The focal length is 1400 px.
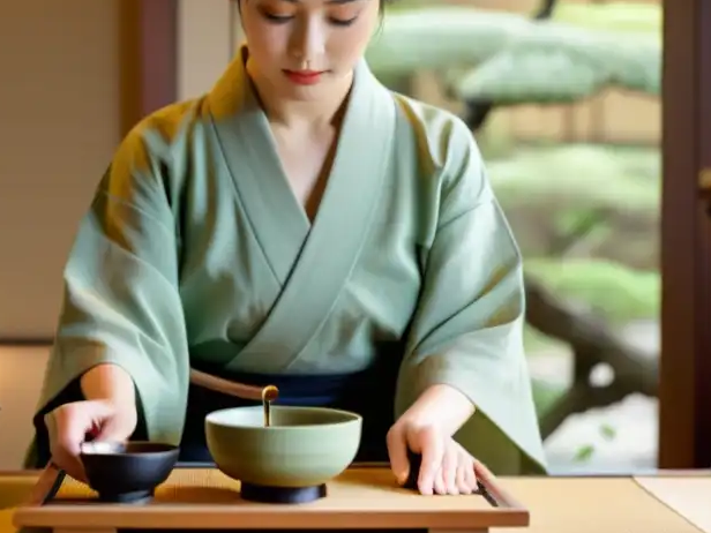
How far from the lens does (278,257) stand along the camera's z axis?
83.2 inches

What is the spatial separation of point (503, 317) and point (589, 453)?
3072mm

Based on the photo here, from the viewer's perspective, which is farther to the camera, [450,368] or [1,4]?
[1,4]

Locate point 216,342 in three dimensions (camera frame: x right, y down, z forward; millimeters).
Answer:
(-215, 117, 2158)

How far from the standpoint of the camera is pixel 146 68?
430cm

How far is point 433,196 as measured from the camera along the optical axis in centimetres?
216

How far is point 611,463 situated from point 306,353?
3163mm

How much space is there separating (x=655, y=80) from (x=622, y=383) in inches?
42.7

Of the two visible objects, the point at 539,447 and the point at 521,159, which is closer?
the point at 539,447

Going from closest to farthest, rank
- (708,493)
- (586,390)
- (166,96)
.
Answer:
(708,493) → (166,96) → (586,390)

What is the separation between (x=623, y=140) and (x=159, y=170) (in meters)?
3.04

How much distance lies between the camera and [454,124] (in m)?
2.24

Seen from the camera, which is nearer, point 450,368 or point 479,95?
point 450,368

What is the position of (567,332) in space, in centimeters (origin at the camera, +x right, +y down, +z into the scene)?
(76, 24, 508)

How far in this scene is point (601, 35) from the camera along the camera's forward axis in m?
4.89

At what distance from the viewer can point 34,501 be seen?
1.64 m

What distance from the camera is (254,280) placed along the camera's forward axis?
83.1 inches

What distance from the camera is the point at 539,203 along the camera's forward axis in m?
5.00

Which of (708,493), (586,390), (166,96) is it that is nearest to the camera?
(708,493)

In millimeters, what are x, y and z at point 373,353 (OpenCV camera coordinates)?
(27, 136, 2196)

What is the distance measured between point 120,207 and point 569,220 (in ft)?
10.1

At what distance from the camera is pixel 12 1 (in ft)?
14.5

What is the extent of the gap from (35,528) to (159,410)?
15.2 inches
